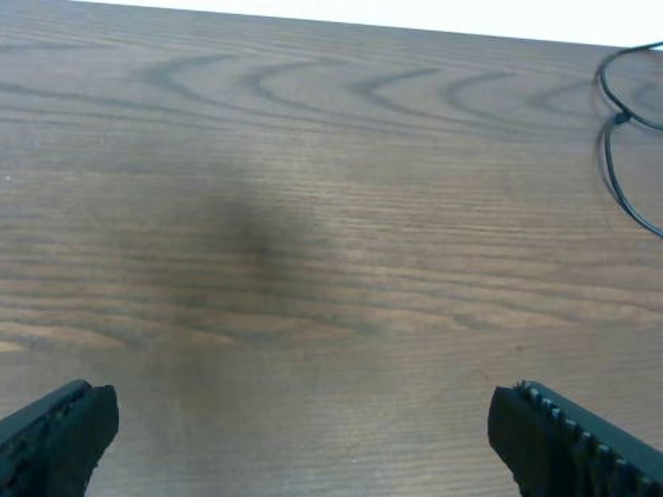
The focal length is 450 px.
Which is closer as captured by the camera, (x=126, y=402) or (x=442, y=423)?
(x=126, y=402)

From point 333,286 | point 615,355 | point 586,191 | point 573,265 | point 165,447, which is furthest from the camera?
point 586,191

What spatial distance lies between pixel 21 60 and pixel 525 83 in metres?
0.51

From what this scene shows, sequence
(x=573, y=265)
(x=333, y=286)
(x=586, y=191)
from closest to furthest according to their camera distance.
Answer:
1. (x=333, y=286)
2. (x=573, y=265)
3. (x=586, y=191)

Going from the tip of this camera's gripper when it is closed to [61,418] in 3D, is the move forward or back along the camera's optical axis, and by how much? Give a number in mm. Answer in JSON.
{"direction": "back", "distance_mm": 17}

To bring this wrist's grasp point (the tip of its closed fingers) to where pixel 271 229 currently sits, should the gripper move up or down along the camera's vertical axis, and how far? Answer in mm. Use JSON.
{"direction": "up", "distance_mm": 49}

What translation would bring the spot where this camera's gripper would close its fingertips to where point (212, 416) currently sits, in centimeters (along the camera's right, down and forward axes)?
(-7.1, 7.4, 18.9)

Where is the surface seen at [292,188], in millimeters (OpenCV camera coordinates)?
(-34, -51, 378)

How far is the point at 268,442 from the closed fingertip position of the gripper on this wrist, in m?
0.21

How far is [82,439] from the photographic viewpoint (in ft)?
0.28

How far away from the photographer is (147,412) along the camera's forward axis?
0.28 meters

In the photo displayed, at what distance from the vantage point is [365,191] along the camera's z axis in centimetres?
39.3

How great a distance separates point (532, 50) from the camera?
1.765 feet

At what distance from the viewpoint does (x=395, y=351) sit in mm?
331

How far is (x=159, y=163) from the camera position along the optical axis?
1.192 feet

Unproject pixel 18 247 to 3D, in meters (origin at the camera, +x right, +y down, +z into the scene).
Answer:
(-0.224, -0.001, 0.307)

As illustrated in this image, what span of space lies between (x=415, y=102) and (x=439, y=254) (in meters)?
0.17

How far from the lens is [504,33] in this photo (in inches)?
21.13

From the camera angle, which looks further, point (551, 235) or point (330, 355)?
point (551, 235)

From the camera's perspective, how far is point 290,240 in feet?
1.17

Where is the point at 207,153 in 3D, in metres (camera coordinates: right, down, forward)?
(-0.106, -0.081, 0.377)

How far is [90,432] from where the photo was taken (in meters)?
0.09

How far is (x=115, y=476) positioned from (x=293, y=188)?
0.794 ft

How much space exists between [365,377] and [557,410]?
0.24 metres

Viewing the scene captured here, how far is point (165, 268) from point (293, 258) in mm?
96

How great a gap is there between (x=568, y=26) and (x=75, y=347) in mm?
609

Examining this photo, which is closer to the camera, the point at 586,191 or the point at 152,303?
the point at 152,303
